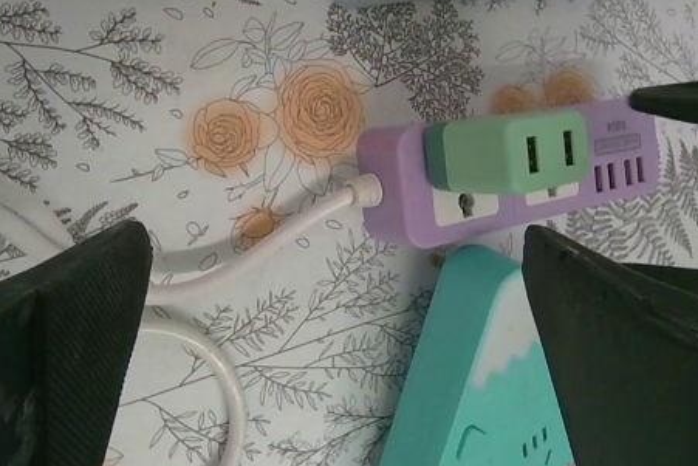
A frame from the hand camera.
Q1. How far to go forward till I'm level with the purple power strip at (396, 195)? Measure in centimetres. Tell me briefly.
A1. Roughly 6.1 centimetres.

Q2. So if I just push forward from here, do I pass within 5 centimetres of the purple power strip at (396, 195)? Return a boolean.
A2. False

